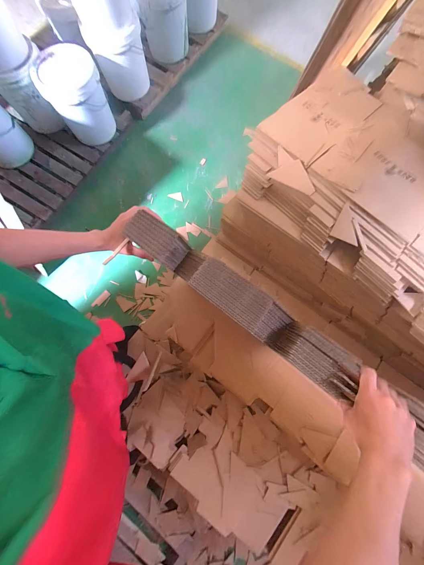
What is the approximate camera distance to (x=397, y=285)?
554mm

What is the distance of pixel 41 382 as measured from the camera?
23.1 cm

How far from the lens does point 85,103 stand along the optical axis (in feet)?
4.191

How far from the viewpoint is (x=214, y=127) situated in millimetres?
1872

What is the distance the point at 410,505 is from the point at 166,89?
2583mm

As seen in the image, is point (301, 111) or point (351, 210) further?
point (301, 111)

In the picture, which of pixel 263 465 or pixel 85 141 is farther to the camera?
pixel 85 141

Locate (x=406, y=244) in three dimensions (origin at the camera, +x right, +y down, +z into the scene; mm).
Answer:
(454, -88, 548)

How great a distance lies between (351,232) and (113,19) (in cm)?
162.1

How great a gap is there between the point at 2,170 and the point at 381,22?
198.0cm

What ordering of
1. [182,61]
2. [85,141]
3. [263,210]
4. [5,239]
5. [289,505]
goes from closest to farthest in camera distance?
[5,239] → [263,210] → [289,505] → [85,141] → [182,61]

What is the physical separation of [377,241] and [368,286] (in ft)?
0.359

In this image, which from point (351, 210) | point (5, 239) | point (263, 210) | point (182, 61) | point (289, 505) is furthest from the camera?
point (182, 61)

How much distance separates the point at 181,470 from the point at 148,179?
5.660 ft

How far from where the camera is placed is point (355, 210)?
1.884ft

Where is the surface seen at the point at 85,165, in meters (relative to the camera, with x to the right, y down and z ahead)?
(-0.835, -0.774, 1.555)

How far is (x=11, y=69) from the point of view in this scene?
3.883ft

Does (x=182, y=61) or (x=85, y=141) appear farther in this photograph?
(x=182, y=61)

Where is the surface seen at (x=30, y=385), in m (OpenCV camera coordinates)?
(-0.166, 0.094, 0.214)

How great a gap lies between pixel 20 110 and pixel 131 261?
109.1 centimetres

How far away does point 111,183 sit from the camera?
1587mm

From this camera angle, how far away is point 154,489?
3.900 ft

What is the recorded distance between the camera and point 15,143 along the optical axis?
1.400m
